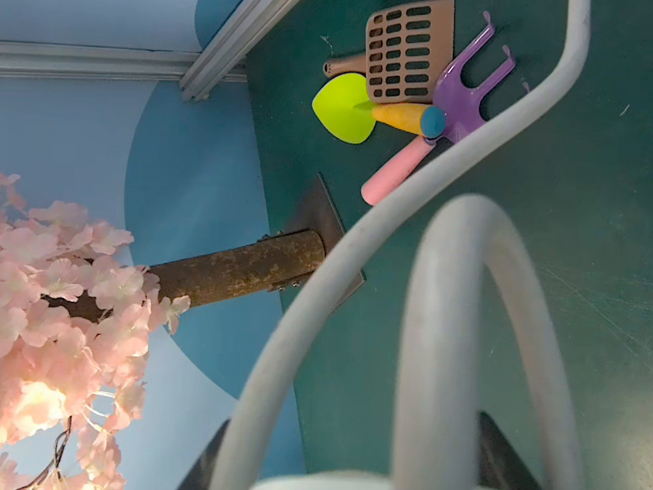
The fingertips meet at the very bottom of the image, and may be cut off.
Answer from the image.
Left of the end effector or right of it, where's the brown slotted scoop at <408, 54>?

Right

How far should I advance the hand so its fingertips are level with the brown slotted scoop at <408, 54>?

0.347 m

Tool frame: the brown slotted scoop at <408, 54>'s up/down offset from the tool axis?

Up: 0.018 m

